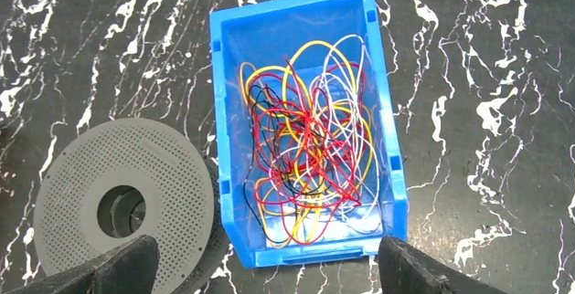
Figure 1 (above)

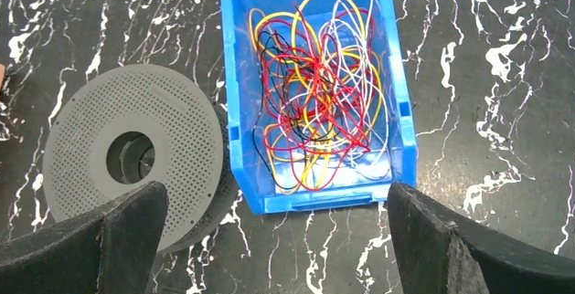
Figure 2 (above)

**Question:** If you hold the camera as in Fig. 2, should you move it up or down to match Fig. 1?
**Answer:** up

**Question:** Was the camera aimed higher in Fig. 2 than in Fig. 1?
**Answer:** no

